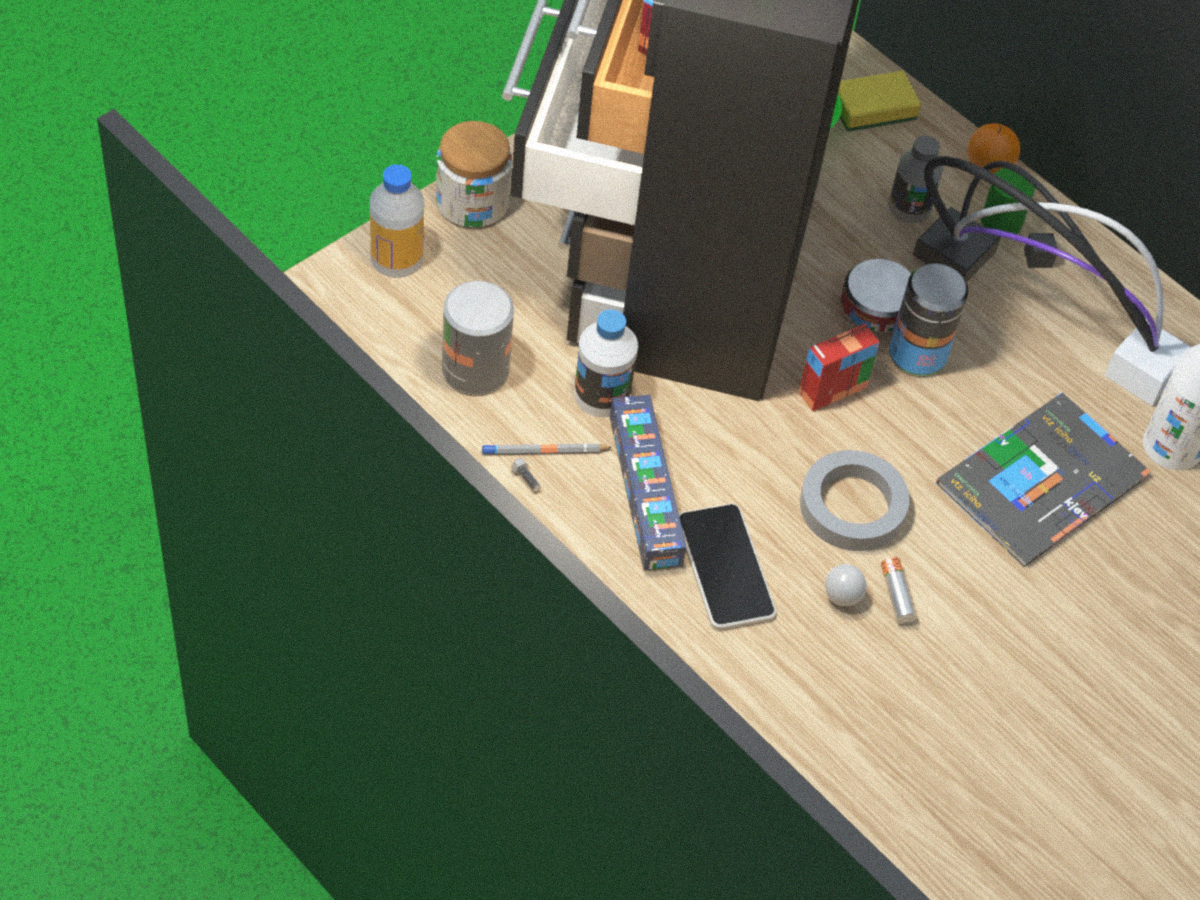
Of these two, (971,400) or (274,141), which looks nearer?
(971,400)

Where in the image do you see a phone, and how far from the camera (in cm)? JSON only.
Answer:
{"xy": [726, 567], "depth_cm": 233.7}

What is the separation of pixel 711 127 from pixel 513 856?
0.788 meters

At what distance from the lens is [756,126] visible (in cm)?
214.7

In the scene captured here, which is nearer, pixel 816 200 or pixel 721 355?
pixel 721 355

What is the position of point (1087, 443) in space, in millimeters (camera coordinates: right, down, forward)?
(529, -7, 2463)

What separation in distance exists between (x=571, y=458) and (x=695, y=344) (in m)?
0.180

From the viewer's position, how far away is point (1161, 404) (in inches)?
95.37

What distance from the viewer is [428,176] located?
12.419ft

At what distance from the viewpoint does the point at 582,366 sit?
94.44 inches

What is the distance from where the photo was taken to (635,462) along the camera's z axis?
7.780ft

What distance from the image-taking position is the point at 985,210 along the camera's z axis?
2439 mm

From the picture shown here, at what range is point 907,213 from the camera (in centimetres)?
263.3

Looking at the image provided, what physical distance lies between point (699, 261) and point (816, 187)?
384 mm

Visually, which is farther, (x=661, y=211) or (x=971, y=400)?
(x=971, y=400)

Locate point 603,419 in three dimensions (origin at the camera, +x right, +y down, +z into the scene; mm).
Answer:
(4, -33, 2446)

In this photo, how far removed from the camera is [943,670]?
7.527 feet

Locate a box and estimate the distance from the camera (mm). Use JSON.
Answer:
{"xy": [838, 367], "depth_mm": 2427}

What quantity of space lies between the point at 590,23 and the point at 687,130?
1.139 ft
